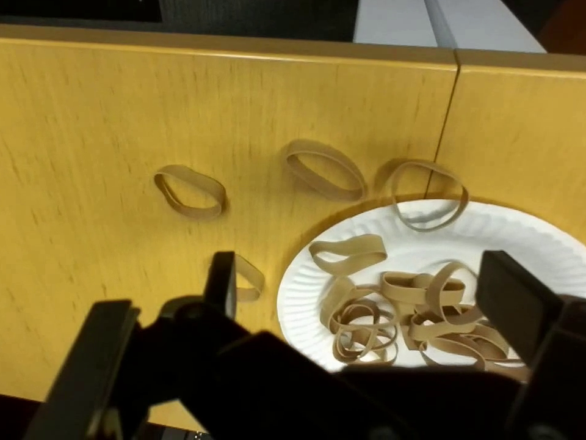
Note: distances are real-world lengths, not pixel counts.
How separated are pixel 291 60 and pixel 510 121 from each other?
0.12 m

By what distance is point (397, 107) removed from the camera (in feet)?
0.82

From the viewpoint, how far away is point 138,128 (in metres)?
0.29

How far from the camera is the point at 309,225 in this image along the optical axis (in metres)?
0.31

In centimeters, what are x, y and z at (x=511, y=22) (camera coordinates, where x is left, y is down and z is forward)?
(-14.1, -12.8, 29.5)

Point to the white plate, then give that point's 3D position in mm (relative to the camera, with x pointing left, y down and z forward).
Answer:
[563, 262], at (-168, 26, 284)

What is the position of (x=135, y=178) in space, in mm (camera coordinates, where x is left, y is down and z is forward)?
(112, -30, 314)

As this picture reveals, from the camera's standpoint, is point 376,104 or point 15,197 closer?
point 376,104

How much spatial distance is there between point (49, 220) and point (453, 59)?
1.035 ft

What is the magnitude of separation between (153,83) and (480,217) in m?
0.21

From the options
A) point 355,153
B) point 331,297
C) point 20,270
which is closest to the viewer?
point 355,153

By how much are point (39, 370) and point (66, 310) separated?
0.476 ft

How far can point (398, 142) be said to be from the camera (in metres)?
0.26

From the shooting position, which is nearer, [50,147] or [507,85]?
[507,85]

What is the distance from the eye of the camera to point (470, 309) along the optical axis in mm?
323

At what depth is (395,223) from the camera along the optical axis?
0.29 metres

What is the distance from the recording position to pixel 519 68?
0.744 ft

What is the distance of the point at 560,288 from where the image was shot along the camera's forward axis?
0.30m
